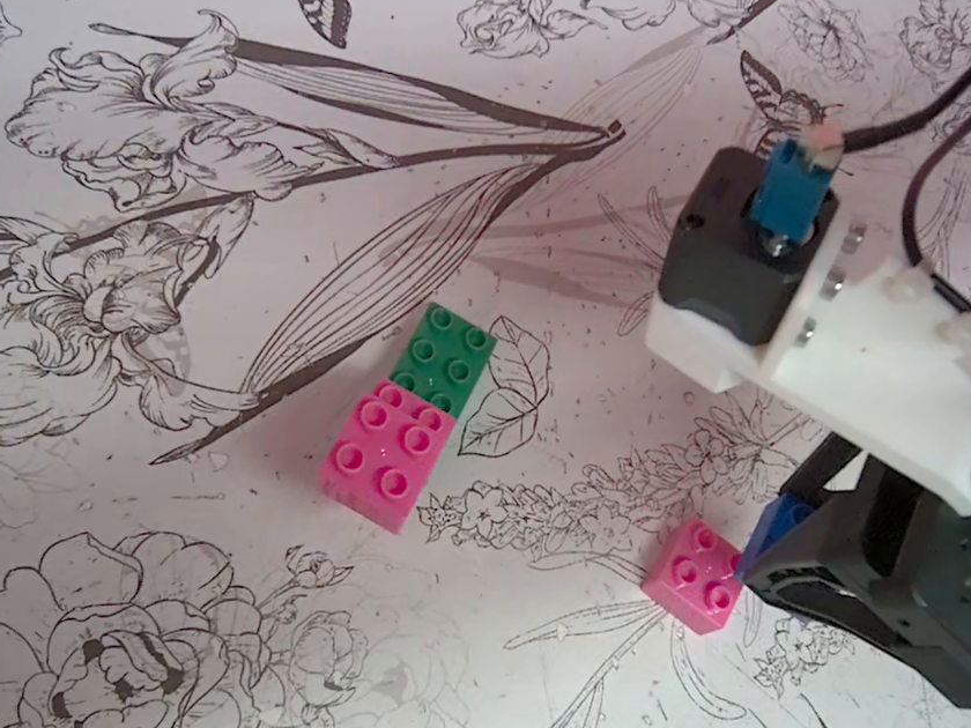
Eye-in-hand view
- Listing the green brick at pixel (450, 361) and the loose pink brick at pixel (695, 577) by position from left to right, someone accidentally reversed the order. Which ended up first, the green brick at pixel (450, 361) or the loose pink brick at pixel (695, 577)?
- The loose pink brick.
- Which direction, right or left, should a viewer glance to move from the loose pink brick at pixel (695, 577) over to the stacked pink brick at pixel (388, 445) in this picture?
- Left.
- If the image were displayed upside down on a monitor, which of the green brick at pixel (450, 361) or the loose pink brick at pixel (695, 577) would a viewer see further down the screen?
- The green brick.
